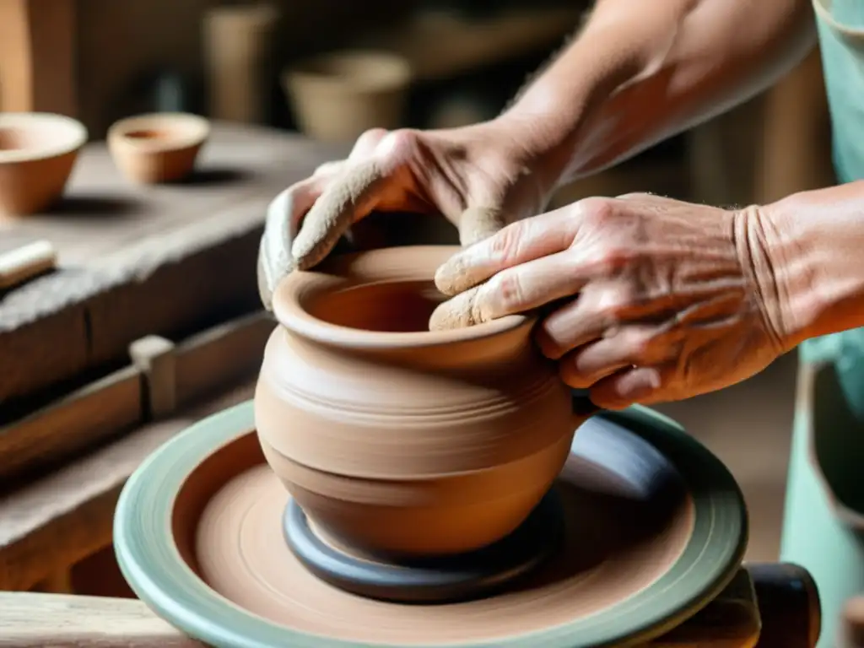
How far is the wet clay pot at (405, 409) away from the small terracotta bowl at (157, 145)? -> 67.6 cm
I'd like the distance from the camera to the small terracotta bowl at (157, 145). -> 154.2 cm
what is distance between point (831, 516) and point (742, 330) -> 29.4 cm
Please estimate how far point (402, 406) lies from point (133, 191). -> 66.9 cm
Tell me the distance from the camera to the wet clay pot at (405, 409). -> 93.4 cm
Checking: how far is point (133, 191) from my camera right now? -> 154.0 cm
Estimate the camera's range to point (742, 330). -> 97.4 cm
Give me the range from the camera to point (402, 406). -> 93.5 cm
